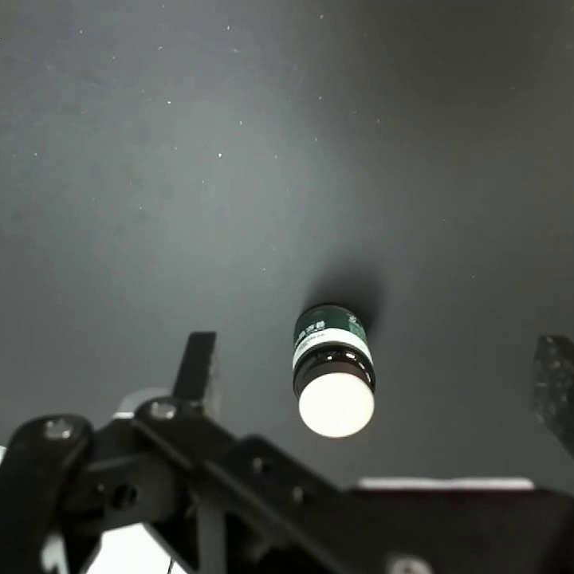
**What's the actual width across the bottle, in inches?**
2.4 inches

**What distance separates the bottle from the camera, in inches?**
17.4 inches

